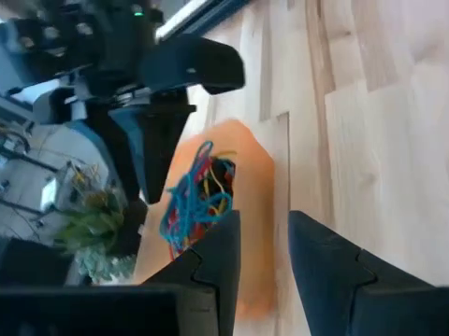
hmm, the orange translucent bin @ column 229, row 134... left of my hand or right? Left.
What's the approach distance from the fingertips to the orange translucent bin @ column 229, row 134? About 21.1 cm, forward only.
